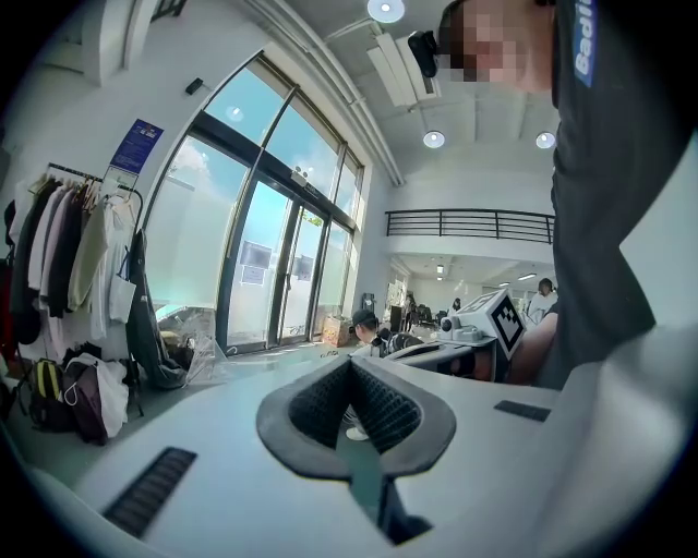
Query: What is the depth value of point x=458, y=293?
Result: 6.26 m
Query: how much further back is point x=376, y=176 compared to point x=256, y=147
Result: 2.51 m
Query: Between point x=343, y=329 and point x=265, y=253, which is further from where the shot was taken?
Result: point x=343, y=329
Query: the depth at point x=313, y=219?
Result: 2.80 m
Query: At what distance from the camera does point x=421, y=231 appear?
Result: 4.27 m
